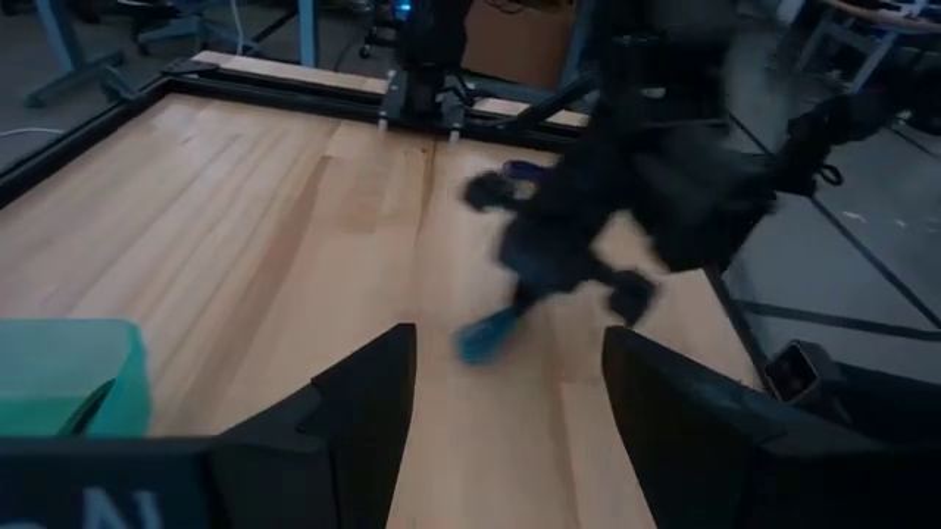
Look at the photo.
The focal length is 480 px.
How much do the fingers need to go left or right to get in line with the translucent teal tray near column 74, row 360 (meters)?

Best guess: 0.297 m to the left.

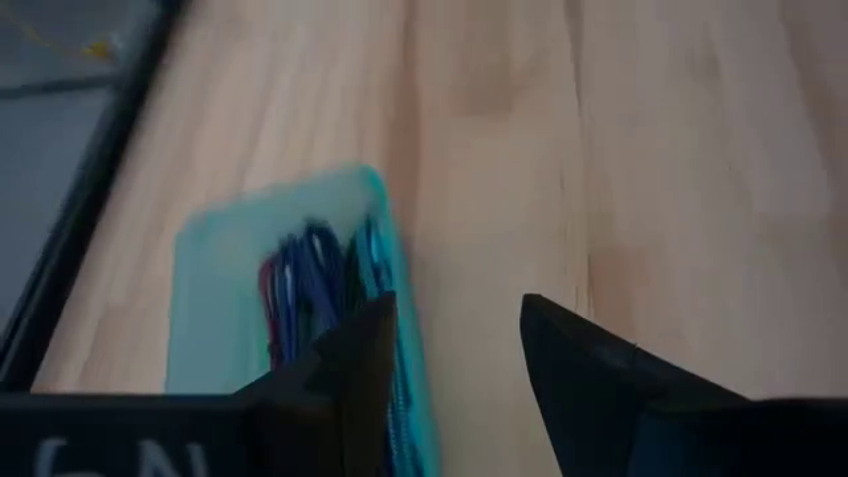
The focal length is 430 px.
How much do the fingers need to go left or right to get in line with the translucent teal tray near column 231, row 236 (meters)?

Best guess: 0.151 m to the left.

